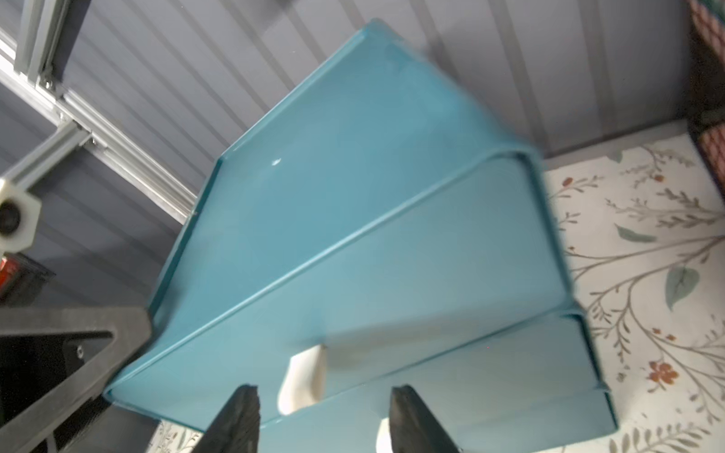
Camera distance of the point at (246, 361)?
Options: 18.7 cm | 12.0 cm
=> 12.0 cm
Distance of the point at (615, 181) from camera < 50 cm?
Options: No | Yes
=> Yes
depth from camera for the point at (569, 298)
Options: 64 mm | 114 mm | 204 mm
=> 114 mm
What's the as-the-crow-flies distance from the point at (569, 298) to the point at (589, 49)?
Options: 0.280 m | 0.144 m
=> 0.280 m
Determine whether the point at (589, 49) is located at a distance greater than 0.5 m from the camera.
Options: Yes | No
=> No
